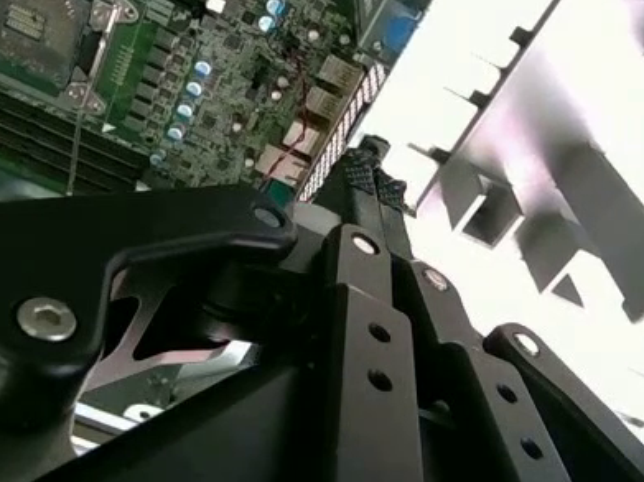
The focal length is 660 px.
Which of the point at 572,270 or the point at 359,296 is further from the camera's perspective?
the point at 572,270

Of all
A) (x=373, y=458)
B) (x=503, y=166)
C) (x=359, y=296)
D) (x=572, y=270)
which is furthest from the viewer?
(x=572, y=270)

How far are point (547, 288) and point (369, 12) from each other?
8.55 inches

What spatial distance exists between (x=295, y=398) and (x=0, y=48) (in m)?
0.326

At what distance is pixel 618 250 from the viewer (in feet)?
1.027

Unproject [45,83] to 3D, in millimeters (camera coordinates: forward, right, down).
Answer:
(347, -149, -85)

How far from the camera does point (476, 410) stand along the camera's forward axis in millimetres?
89

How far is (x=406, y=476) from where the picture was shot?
70 mm

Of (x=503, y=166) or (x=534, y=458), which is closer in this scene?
(x=534, y=458)

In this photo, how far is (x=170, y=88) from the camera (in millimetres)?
349

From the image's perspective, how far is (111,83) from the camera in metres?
0.348

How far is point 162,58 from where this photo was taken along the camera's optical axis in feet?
1.097

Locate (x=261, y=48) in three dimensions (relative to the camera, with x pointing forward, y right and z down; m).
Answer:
(0.337, -0.031, -0.099)

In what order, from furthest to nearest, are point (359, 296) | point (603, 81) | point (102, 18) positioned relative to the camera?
point (603, 81) → point (102, 18) → point (359, 296)

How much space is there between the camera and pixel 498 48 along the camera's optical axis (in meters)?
0.356

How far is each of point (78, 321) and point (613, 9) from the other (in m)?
0.345

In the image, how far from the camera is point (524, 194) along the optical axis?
0.398 meters

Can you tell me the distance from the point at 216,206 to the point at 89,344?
1.63 inches

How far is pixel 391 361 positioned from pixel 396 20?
6.21 inches

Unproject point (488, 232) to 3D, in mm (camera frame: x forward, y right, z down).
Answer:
(378, 95, -5)

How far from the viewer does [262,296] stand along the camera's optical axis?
0.358ft

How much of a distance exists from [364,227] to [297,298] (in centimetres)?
3.4

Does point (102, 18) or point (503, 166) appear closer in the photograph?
point (102, 18)
